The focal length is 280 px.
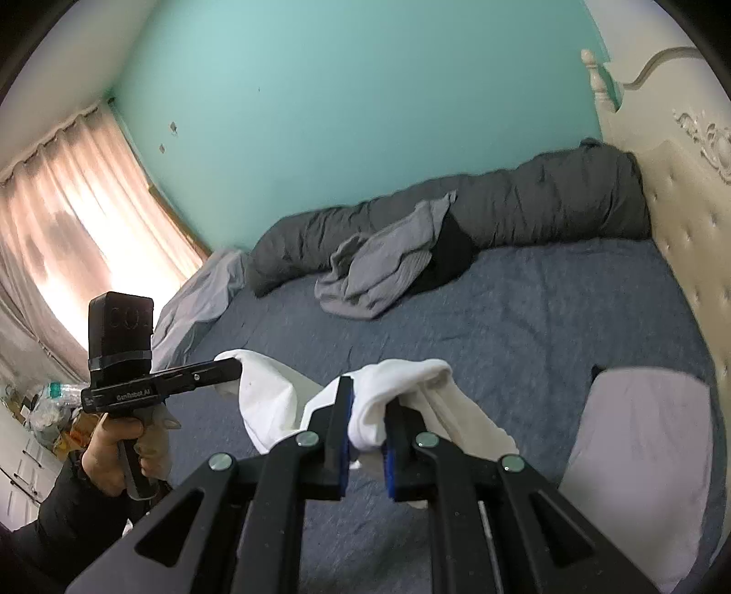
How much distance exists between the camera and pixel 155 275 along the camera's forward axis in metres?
1.716

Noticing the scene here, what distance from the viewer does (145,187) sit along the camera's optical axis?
1.488 meters

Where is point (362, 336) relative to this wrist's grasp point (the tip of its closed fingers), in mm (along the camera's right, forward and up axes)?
(-10, 702, -34)

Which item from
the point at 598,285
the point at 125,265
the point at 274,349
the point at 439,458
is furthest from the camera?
the point at 125,265

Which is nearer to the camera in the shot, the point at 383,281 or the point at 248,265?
the point at 383,281

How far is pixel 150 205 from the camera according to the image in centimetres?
158.0

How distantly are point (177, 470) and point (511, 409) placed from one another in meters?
1.057

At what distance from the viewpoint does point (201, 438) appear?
0.797 m

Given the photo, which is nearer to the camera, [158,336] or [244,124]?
[244,124]

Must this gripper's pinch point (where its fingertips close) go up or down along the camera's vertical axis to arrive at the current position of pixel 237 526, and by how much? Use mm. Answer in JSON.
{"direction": "down", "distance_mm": 22}

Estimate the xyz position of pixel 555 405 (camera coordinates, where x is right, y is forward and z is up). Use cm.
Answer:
(34.5, 40.6, -16.7)

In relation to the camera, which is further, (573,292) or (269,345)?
(269,345)

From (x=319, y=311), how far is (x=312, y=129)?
79.3cm

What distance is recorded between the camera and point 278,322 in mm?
1102

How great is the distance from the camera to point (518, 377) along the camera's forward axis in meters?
0.508

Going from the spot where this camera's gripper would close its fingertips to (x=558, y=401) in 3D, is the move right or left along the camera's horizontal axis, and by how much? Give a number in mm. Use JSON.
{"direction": "right", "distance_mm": 350}

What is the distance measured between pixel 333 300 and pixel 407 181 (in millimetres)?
583

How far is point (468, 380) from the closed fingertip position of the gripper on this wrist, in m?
0.501

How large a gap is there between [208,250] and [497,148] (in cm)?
214.2

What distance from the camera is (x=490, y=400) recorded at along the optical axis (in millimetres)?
505

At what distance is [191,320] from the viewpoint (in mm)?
1341

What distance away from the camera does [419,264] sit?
33.50 inches

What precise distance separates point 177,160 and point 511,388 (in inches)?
82.83

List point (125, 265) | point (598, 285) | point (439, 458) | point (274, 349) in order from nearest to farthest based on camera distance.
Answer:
point (439, 458) < point (598, 285) < point (274, 349) < point (125, 265)

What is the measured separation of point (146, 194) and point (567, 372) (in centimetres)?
253.8

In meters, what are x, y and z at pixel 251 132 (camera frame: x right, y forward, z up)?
(-0.567, 1.103, 0.894)

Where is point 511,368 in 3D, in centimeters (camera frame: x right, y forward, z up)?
(30.9, 53.0, -11.8)
